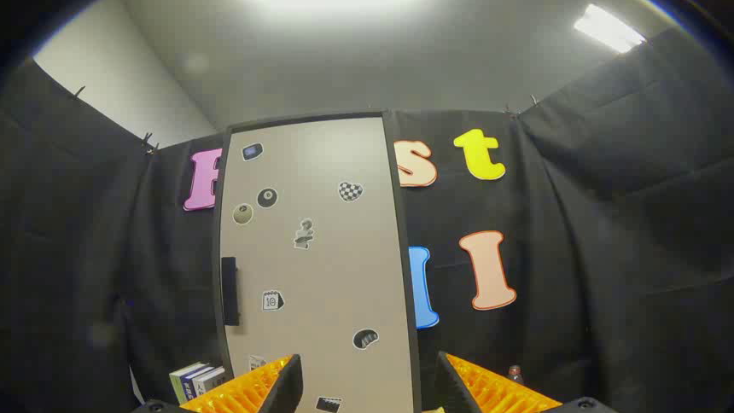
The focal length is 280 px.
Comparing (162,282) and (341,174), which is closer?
(341,174)

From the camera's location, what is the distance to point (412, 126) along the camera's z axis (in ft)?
3.761

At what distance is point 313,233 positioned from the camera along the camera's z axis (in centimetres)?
50.5

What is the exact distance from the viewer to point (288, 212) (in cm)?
52.0

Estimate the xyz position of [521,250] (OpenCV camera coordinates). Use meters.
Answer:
(0.566, 0.165, 0.899)

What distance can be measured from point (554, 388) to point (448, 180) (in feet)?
3.319

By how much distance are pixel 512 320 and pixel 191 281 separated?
3.947 ft

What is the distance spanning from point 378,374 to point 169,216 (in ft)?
3.510

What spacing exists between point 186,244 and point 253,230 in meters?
0.644

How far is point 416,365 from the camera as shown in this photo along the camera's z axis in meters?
0.421

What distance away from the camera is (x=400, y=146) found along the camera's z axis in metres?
1.107

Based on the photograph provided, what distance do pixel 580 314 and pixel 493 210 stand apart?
1.801ft

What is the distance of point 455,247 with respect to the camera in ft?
3.088

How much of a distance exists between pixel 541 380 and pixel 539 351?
14.0cm

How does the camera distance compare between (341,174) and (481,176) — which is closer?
(341,174)

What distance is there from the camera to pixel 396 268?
1.576 feet

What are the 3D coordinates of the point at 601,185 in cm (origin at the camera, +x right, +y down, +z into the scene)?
(74.7, -11.8, 66.8)

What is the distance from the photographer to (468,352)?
31.63 inches

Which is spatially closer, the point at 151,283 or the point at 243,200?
the point at 243,200

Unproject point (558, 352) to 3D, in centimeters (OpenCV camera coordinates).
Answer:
(68.3, 55.6, 67.8)

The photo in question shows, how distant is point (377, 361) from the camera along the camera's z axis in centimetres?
42.2
